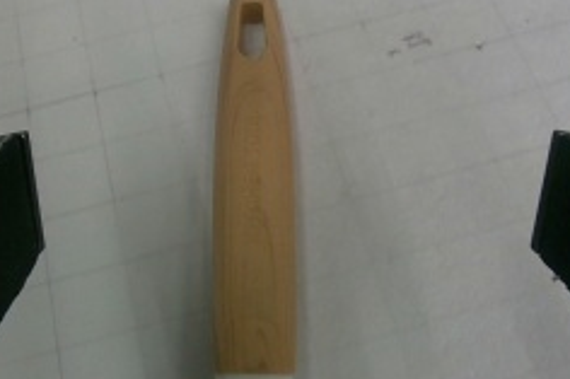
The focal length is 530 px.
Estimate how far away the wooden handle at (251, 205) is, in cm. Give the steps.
True span ≈ 2.2 cm
Endpoints: (213, 205), (295, 205)
Apparent span = 295 - 213 = 82 px
Depth = focal length × true span / apparent span = 530 × 2.2 / 82 = 14.2 cm
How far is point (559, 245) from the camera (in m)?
0.090
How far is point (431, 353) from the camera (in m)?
0.145
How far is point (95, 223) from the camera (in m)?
0.164
